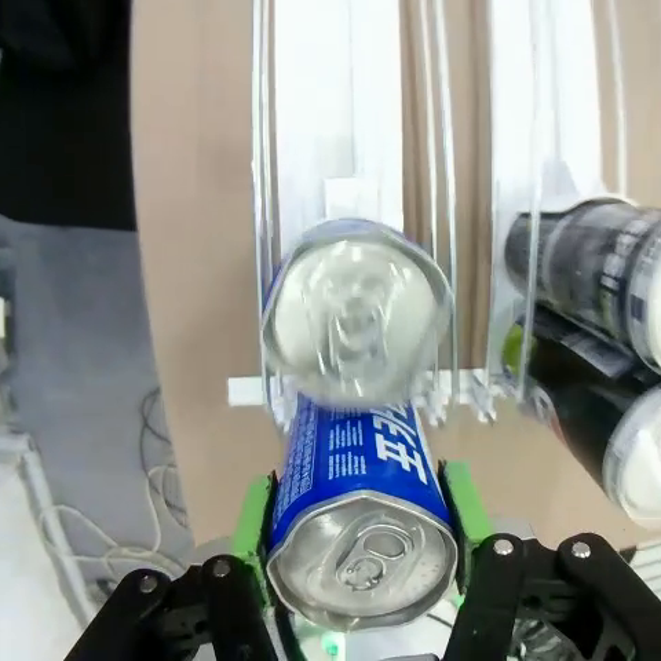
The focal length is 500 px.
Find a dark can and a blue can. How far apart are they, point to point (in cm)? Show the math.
Dark can: pixel (652, 437), depth ≈ 14.6 cm
Blue can: pixel (361, 544), depth ≈ 11.6 cm
Difference in the image plane ≈ 10.1 cm
Depth difference = 14.6 − 11.6 = 3.0 cm
Straight-line distance = √(difference in the image plane² + depth difference²) = √(10.1² + 3.0²) = 10.5 cm
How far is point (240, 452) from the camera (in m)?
0.303
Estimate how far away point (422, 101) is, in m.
0.239
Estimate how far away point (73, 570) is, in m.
1.407
